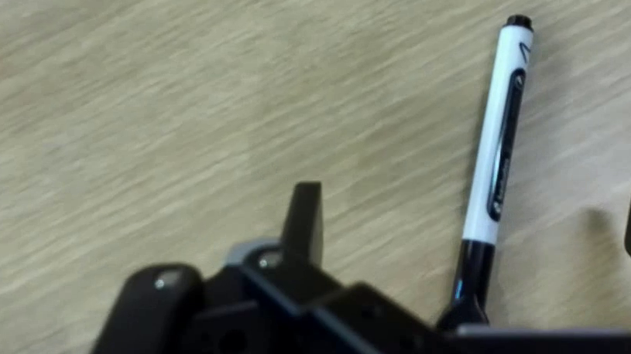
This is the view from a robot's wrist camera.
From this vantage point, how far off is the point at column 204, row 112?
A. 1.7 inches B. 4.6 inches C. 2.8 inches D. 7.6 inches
D
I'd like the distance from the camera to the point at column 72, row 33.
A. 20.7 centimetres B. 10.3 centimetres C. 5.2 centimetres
A
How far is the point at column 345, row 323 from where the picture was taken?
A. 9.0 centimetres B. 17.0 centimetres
A
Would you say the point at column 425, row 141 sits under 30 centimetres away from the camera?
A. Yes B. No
A
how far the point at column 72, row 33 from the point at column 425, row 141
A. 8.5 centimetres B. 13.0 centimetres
B
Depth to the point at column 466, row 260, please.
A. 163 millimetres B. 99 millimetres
A
